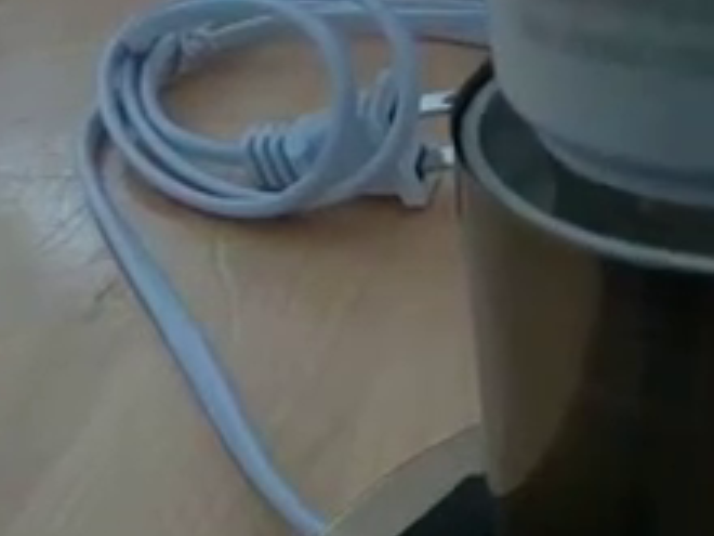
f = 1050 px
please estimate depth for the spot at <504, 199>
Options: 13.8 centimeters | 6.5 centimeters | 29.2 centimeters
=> 6.5 centimeters
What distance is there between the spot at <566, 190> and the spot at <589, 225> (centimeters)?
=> 0.3 centimeters
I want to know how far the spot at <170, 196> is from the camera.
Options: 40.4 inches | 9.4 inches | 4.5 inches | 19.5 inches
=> 9.4 inches
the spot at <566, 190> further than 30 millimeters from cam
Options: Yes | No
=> Yes
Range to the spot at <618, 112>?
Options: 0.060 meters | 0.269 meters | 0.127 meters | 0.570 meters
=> 0.060 meters
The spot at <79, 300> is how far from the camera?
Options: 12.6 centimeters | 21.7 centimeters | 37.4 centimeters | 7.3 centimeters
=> 21.7 centimeters
